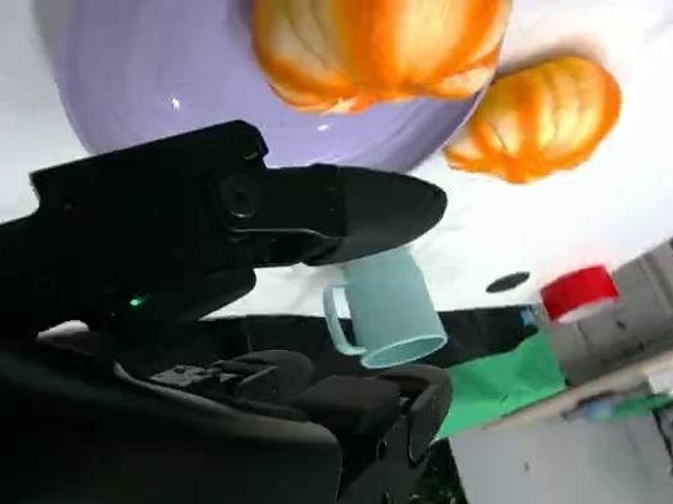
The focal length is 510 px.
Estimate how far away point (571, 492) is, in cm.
241.6
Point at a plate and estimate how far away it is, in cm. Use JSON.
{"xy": [156, 90], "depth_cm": 23.7}
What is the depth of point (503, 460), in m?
2.510
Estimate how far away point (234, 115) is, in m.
0.267
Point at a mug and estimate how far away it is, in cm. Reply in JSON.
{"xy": [383, 311], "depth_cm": 43.8}
